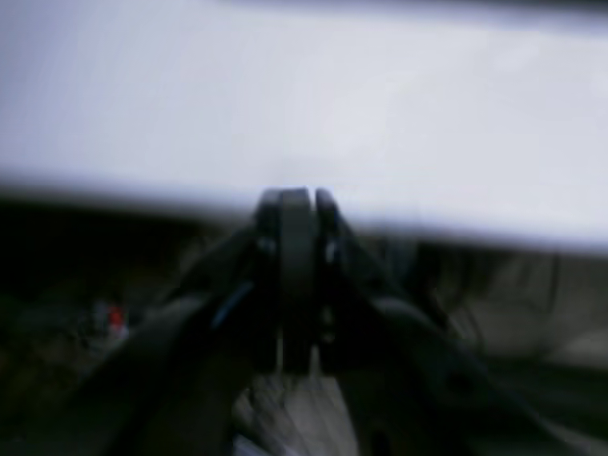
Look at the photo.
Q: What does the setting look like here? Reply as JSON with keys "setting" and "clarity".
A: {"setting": "cluttered indoor area, too blurred to identify further", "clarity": "blurry"}
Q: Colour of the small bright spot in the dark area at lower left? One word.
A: Red
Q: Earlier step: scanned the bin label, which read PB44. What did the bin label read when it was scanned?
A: It read PB44.
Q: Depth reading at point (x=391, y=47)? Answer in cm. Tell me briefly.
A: About 18.2 centimetres.
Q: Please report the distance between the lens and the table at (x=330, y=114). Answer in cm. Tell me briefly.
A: Estimated at 17.5 centimetres.
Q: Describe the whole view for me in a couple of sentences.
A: The image is very blurry, with a broad pale flat panel or surface across the upper part and a dark, cluttered area below it. A dark shape, likely the gripper, reaches up from the bottom to the middle of the frame.
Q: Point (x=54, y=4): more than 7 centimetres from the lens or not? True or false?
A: true
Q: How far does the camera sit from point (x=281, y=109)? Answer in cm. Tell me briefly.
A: The depth is 17.4 centimetres.
